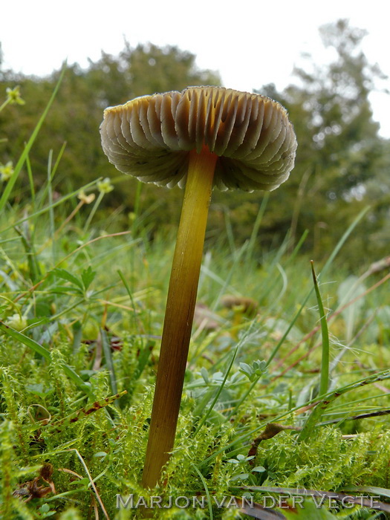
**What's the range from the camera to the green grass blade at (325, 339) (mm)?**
90 mm

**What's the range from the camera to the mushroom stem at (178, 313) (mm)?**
97 mm

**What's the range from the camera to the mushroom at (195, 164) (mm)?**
104 mm

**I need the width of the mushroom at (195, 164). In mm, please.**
35 mm

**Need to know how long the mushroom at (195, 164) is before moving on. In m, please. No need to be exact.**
0.08 m

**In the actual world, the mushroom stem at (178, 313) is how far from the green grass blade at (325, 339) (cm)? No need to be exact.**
3 cm

